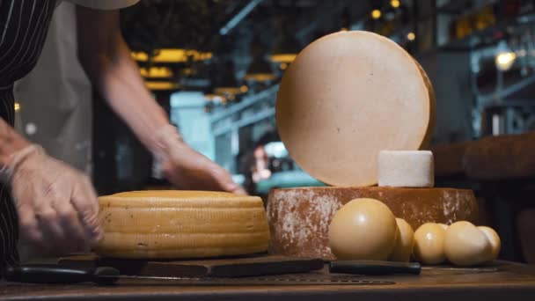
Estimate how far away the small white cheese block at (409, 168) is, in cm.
130.1
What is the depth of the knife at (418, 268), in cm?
97.2
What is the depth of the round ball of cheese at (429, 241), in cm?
119.3
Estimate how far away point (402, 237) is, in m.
1.16
